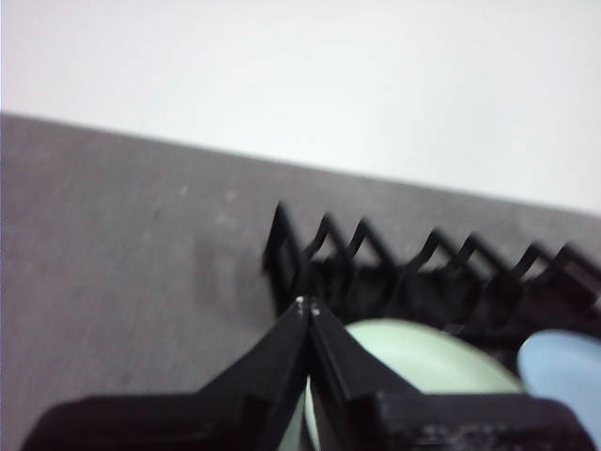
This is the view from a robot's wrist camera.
the spot at pixel (112,107) camera depth	70 cm
Euclidean the spot at pixel (19,275)–the spot at pixel (488,226)	67 cm
nearer item, the spot at pixel (32,73) vs the spot at pixel (321,243)	the spot at pixel (321,243)
direct distance the spot at pixel (32,73)–the spot at pixel (348,263)	59 cm
the spot at pixel (19,275) z-depth	35 cm
estimated depth of the spot at pixel (488,226)	74 cm
